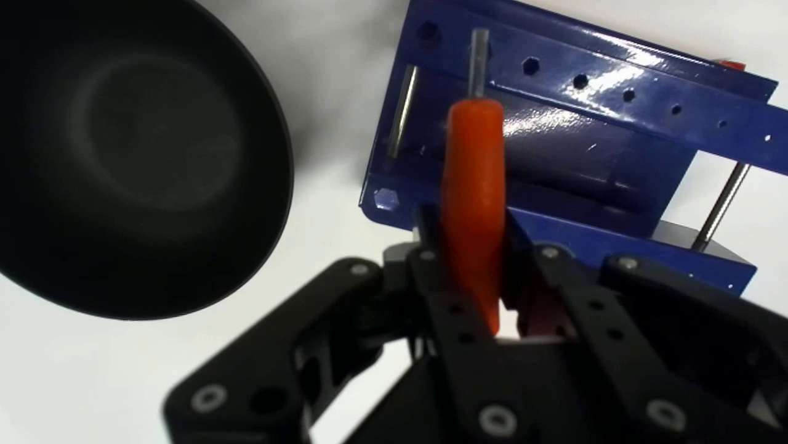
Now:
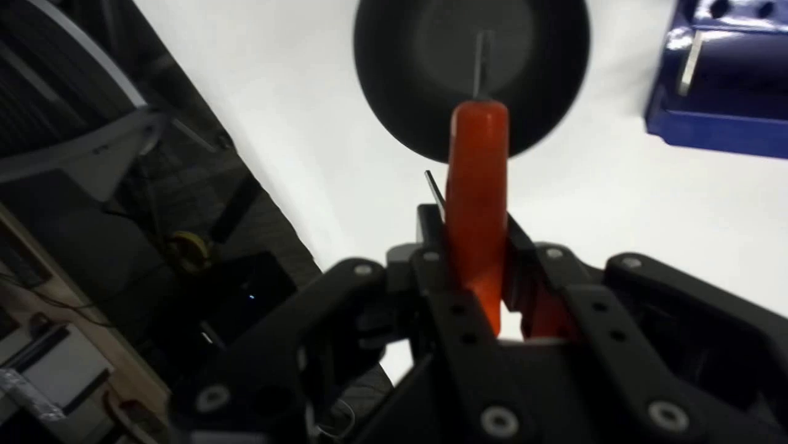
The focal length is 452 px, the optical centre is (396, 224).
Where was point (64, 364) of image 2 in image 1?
out of view
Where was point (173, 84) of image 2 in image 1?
out of view
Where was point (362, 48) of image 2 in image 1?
out of view
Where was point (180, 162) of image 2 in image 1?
out of view
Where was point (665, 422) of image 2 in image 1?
on the gripper
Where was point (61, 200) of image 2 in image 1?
out of view
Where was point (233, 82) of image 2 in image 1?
out of view
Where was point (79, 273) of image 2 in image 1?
out of view
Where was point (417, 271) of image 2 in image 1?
on the gripper
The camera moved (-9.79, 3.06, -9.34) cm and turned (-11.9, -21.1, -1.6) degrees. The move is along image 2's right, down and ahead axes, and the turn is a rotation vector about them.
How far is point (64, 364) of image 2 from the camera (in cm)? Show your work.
In image 1: out of view, so can't triangulate
Depth by eye: about 126.3 cm
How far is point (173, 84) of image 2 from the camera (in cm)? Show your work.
In image 1: out of view, so can't triangulate
Depth by eye: about 151.0 cm
